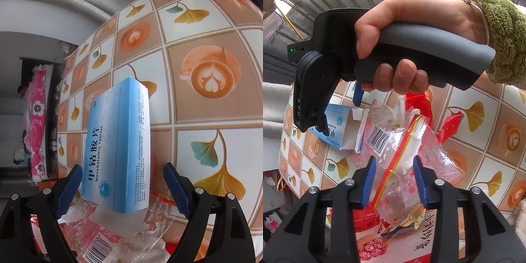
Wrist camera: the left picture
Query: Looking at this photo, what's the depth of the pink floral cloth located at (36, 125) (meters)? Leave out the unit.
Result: 1.502
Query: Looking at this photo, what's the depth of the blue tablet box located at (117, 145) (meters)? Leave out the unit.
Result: 0.104
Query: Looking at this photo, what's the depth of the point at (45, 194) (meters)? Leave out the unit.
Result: 0.059
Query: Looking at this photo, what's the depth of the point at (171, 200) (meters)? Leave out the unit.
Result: 0.108
